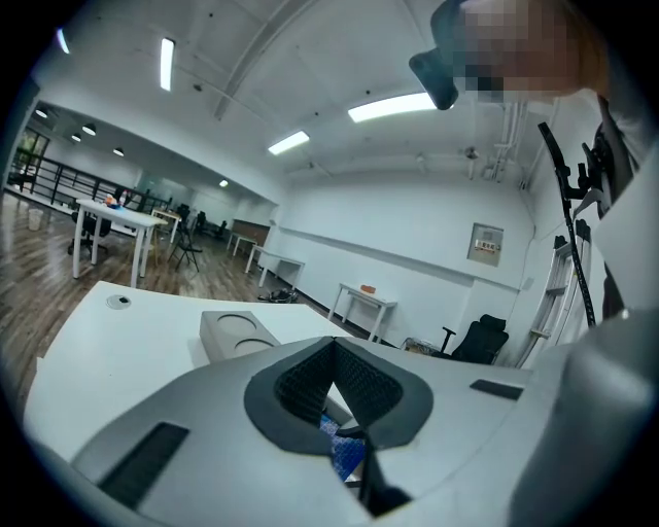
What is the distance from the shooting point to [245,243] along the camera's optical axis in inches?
216.60

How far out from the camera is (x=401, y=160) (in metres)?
2.33

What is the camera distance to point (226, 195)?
15.507 ft

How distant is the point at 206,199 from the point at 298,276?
4383 mm

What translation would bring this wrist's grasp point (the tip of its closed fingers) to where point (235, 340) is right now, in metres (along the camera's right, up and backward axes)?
(-0.172, -0.080, -0.114)

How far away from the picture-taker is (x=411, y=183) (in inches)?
94.82

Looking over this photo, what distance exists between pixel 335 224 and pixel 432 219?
1.88 meters

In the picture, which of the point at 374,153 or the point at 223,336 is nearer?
the point at 223,336

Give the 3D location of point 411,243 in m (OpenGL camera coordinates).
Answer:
(1.241, 0.288, -2.281)

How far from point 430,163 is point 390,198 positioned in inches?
36.38

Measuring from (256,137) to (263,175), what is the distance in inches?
40.64

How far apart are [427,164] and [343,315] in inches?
121.09

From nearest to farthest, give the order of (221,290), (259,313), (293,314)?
(259,313) → (293,314) → (221,290)

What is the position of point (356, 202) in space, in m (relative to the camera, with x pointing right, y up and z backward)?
(0.503, 1.213, -3.034)

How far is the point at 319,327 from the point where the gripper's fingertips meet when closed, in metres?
0.50

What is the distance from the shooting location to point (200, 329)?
252mm

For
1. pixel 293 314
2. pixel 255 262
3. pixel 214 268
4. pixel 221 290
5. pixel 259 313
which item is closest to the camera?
pixel 259 313

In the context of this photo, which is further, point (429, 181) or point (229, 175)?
point (229, 175)

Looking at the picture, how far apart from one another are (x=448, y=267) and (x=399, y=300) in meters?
0.89

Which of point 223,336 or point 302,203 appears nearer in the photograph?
point 223,336

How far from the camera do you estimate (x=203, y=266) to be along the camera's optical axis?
264.8cm

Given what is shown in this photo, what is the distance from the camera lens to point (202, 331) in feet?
0.80

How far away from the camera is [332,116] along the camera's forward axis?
2097 millimetres

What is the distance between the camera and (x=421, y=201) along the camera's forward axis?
2.27 meters

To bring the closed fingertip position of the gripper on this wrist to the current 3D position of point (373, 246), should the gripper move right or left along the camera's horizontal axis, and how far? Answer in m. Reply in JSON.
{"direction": "right", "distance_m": 0.712}

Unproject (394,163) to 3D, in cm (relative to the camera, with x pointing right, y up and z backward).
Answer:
(115.0, 181.1, -246.6)

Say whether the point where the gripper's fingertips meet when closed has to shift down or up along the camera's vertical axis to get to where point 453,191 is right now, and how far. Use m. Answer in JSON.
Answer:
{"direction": "up", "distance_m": 1.157}
